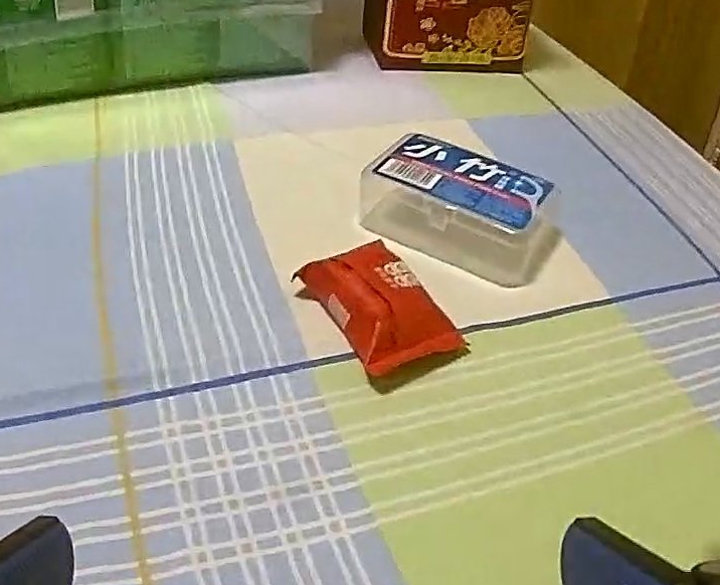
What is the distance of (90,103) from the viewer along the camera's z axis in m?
0.44

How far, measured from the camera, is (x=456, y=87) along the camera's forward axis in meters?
0.49

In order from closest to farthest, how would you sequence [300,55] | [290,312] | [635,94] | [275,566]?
[275,566] < [290,312] < [300,55] < [635,94]

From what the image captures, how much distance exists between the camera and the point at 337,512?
0.24 metres

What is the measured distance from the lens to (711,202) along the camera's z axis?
41.7 centimetres

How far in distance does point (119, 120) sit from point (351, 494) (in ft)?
0.94

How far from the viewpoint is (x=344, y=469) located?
0.25 meters

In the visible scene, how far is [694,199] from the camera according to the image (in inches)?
16.44

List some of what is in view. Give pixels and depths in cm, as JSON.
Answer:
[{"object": "blue label", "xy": [461, 204], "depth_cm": 32.6}, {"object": "red snack packet", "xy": [381, 303], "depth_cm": 28.8}]

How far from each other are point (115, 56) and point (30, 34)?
5.5 cm

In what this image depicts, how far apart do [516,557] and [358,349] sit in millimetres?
100

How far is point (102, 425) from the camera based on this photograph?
0.25 meters

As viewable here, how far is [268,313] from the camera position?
1.005 ft

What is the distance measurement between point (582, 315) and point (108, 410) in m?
0.20

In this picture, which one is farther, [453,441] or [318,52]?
[318,52]

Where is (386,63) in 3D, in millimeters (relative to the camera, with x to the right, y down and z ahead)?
(19, -158, 501)

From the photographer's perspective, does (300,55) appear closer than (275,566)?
No

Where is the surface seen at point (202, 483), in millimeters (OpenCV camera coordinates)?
(-52, 63, 240)
